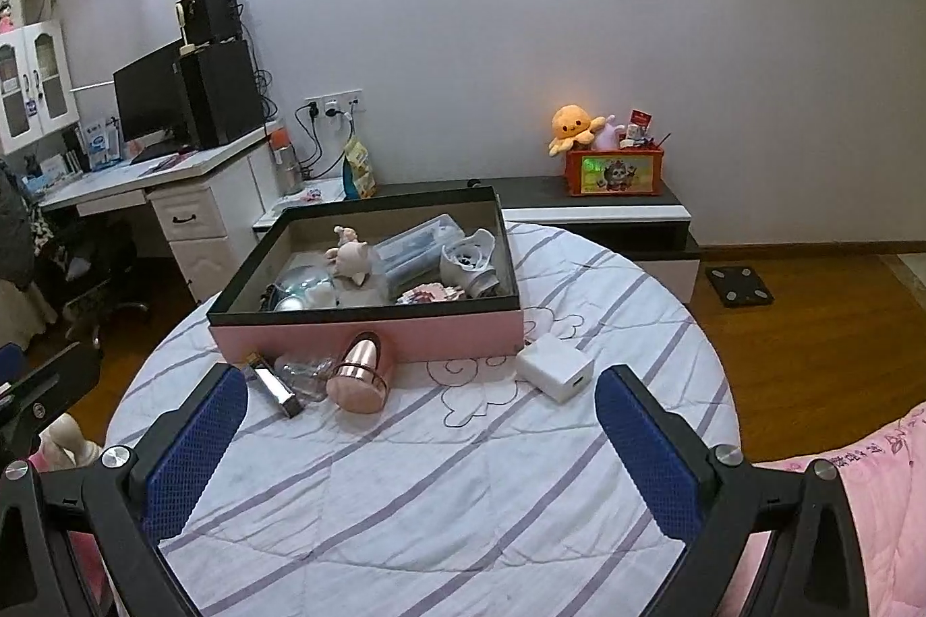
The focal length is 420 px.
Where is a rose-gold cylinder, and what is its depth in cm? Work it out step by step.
Location: (361, 379)
Opposite edges: (341, 360), (388, 389)
Size in the image = √((388 − 341)² + (389 − 360)²) = 55 px
True size ≈ 4.1 cm
Distance from the camera = focal length × true size / size in the image = 420 × 4.1 / 55 = 31.3 cm
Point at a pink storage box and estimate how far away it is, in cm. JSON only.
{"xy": [488, 325], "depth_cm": 31.9}
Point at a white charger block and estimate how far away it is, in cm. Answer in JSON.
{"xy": [552, 365], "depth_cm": 29.0}
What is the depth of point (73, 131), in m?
1.80
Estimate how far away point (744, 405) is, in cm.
87.3
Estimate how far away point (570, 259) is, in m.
0.44
